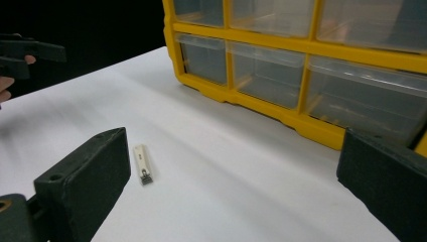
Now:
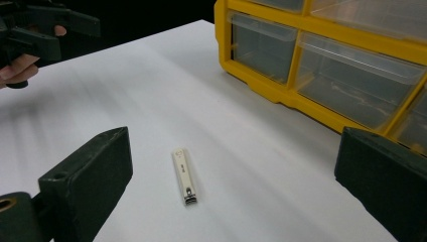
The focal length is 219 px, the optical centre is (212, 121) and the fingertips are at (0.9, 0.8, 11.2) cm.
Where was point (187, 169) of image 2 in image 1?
[144, 157]
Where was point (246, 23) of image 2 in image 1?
[188, 40]
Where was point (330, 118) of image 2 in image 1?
[265, 107]
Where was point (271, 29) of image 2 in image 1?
[207, 42]
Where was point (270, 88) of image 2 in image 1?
[217, 91]
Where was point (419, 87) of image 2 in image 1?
[305, 69]
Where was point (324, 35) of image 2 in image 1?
[242, 41]
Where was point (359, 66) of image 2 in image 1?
[267, 60]
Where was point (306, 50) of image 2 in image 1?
[235, 55]
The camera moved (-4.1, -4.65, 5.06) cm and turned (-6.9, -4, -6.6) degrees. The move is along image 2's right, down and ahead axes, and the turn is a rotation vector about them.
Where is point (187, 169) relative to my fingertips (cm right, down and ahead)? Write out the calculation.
In image 1: (144, 157)
Lens distortion: small
Without the rotation = (144, 157) rotated by (6.9, 4, 6.6) degrees = (159, 123)
Disparity in y = 123 − 169 = -46 px
Pixels from centre = 123 − 121 = 2 px
Depth = (focal length × move down − pixels from centre × move ahead) / disparity = (219 × (-4.65) − 2 × 5.06) / (-46) = (-1018.35 − 10.12) / (-46) = -1028.47 / (-46) = 22.4 cm
Right of the camera = (x − centre x) × depth / focal length = (187 − 212) × 22.4 / 219 = -2.6 cm
Down from the camera = (y − centre y) × depth / focal length = (169 − 121) × 22.4 / 219 = 4.9 cm
Offset = (right, down, depth) − fingertips = (-2.6, 4.9, 22.4) − (0.9, 0.8, 11.2) = (-3.5, 4.1, 11.2) cm
Between the fingers? no
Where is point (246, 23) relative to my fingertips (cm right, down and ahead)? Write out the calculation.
In image 1: (188, 40)
Lens distortion: small
Without the rotation = (188, 40) rotated by (6.9, 4, 6.6) degrees = (214, 7)
Disparity in x = 214 − 246 = -32 px
Pixels from centre = 214 − 212 = 2 px
Depth = (focal length × move right − pixels from centre × move ahead) / disparity = (219 × (-4.1) − 2 × 5.06) / (-32) = (-897.9 − 10.12) / (-32) = -908.02 / (-32) = 28.4 cm
Right of the camera = (x − centre x) × depth / focal length = (246 − 212) × 28.4 / 219 = 4.4 cm
Down from the camera = (y − centre y) × depth / focal length = (23 − 121) × 28.4 / 219 = -12.7 cm
Offset = (right, down, depth) − fingertips = (4.4, -12.7, 28.4) − (0.9, 0.8, 11.2) = (3.5, -13.5, 17.2) cm
Between the fingers? no
